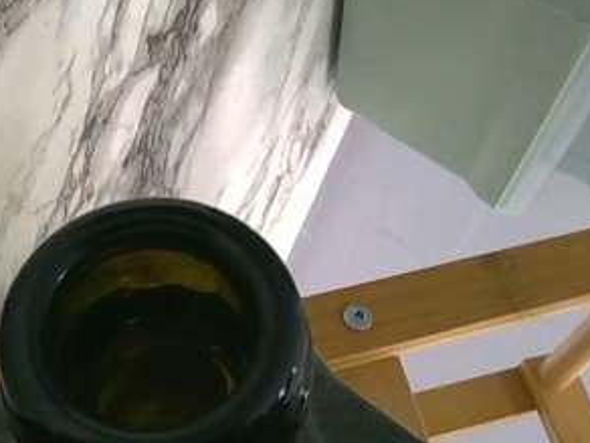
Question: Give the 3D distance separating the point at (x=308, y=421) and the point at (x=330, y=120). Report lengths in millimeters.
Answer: roughly 417 mm

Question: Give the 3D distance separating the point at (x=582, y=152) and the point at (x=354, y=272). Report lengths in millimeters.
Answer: roughly 259 mm

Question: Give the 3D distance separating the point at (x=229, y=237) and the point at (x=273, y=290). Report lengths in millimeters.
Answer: roughly 9 mm

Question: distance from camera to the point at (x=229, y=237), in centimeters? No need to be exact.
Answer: roughly 10 cm

